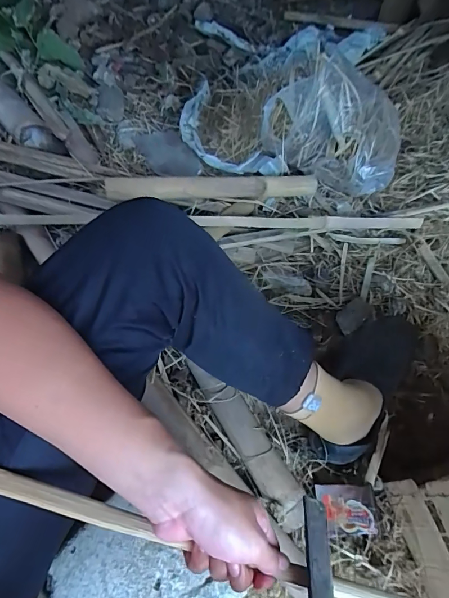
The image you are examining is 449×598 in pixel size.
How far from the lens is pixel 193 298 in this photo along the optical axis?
0.391 meters

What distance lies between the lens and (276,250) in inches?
29.40

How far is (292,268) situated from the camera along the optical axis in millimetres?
749

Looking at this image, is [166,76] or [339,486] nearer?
[339,486]

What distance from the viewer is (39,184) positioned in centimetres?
71.5

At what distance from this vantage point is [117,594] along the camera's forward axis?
1.318 feet

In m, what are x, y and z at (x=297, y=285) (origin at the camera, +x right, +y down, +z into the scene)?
(0.147, -0.026, 0.730)

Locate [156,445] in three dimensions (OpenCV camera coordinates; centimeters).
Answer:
(-5.3, 11.4, 28.3)

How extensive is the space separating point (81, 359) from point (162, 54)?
1135 mm

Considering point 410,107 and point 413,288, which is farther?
point 410,107

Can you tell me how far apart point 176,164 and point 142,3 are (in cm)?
77.9

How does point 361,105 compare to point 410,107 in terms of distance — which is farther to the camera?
point 410,107

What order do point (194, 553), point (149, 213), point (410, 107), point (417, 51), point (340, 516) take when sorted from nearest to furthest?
point (194, 553) < point (149, 213) < point (340, 516) < point (410, 107) < point (417, 51)

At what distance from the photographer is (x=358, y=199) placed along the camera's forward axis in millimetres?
820

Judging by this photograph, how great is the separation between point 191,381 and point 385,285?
1.456 ft

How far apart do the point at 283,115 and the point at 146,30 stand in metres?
0.679

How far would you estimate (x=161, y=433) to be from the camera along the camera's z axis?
29.0 cm

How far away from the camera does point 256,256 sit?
29.24 inches

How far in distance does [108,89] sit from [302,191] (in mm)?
623

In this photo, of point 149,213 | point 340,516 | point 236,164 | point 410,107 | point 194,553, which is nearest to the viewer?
point 194,553

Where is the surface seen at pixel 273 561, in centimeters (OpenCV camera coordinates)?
(4.1, 22.0, 30.5)

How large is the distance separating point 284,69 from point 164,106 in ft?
1.110

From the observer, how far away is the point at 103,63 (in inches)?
43.18
